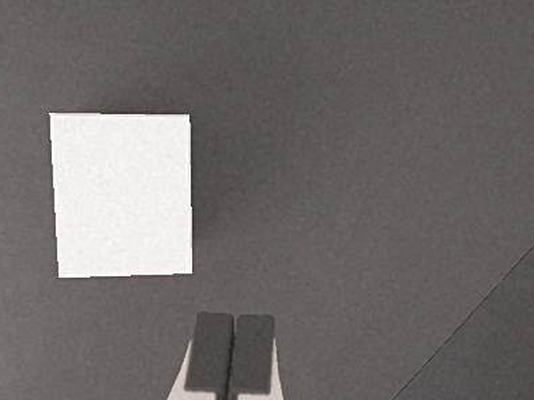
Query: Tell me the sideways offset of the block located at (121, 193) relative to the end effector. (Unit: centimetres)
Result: left by 6.5 centimetres
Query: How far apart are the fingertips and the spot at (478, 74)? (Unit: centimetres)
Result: 28.2 centimetres
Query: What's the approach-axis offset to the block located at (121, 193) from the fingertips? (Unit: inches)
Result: 4.7 inches
